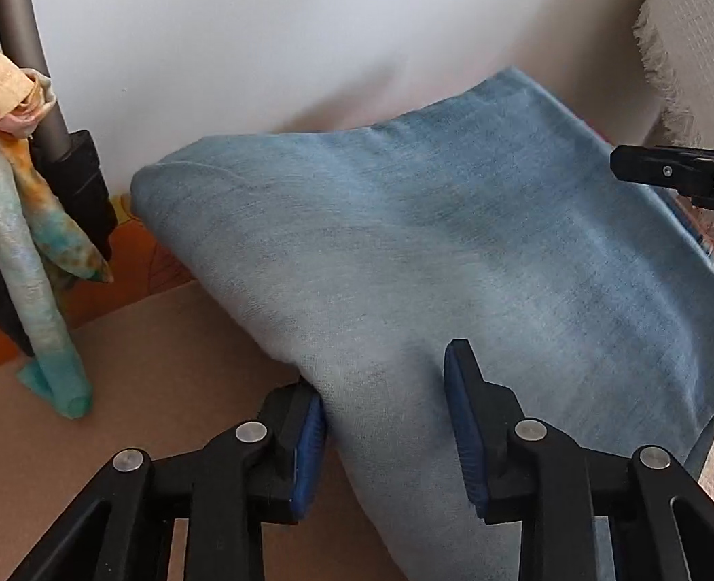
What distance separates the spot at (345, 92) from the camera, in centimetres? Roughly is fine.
~26 cm
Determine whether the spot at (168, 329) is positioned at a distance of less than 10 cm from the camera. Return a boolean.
False
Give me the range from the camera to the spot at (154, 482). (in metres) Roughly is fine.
~0.07 m
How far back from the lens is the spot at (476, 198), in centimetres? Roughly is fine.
~18 cm
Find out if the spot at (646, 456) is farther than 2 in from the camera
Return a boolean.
True
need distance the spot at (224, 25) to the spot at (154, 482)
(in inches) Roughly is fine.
~8 in
